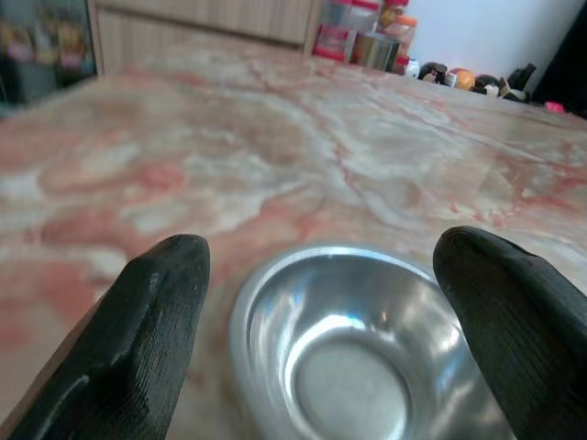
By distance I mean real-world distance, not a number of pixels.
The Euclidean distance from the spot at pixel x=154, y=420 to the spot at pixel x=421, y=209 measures 30.5 cm.
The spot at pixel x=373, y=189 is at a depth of 35.1 cm.
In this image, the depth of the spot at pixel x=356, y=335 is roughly 19.0 cm.
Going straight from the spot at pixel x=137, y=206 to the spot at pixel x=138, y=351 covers 22.6 cm.
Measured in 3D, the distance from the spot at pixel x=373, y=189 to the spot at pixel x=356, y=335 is 18.9 cm.
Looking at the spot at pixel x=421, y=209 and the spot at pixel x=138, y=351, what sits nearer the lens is the spot at pixel x=138, y=351.
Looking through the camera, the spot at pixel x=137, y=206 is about 26.5 cm away.
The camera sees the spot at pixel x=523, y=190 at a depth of 42.1 cm.
